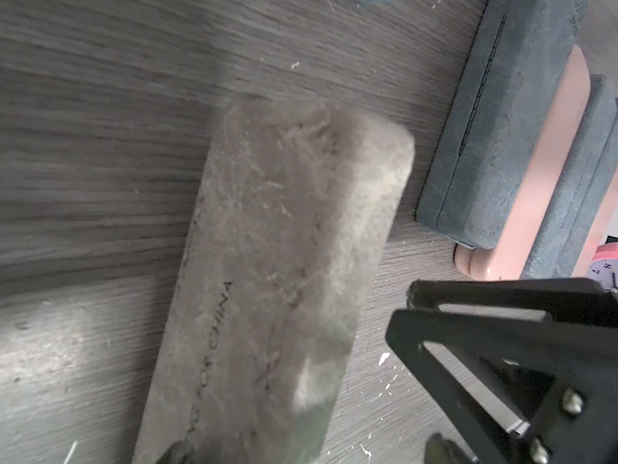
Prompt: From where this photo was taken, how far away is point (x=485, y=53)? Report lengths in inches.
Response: 8.5

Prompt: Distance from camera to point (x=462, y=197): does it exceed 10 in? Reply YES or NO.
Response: NO

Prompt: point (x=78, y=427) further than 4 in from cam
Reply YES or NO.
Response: YES

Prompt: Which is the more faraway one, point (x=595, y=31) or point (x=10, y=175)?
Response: point (x=595, y=31)

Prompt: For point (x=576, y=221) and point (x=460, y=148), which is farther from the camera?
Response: point (x=576, y=221)

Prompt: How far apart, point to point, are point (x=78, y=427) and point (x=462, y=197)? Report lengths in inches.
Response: 8.1

